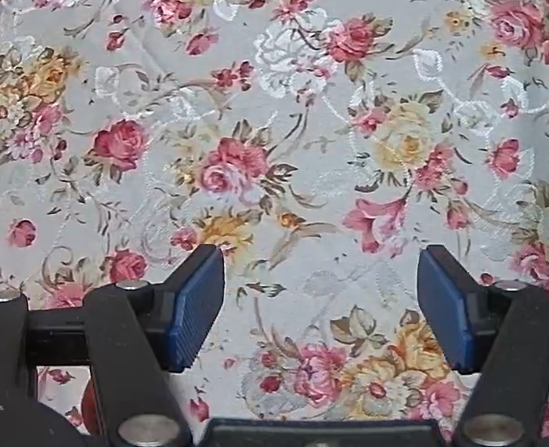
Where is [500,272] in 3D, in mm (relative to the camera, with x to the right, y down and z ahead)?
(93, 23, 231)

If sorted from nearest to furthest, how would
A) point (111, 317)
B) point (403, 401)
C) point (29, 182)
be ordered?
point (111, 317), point (403, 401), point (29, 182)

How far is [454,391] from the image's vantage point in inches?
8.91

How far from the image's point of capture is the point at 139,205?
0.809ft

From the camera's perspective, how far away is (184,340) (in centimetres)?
10.7

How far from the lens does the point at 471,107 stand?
24.4cm

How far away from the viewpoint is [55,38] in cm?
26.3

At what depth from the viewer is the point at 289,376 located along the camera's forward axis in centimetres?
23.2

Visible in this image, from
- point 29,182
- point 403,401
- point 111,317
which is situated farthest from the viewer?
point 29,182

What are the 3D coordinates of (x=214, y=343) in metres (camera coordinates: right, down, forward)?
(-0.025, 0.049, 0.236)

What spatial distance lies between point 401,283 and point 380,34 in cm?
11.1

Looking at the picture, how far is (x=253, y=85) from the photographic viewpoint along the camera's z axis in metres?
0.25

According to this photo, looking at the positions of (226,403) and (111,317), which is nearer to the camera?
(111,317)

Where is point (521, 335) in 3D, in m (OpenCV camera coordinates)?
(0.038, 0.018, 0.084)

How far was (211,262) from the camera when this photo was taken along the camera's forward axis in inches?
5.23

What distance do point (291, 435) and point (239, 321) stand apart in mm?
174

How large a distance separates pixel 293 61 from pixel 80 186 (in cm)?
11.0

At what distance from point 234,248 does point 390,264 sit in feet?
0.21

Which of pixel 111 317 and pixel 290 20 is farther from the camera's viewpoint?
pixel 290 20

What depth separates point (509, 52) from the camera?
24.5 cm

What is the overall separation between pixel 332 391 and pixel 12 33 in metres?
0.23

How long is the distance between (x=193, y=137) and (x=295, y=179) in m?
0.05

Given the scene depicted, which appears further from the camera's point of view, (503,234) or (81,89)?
(81,89)
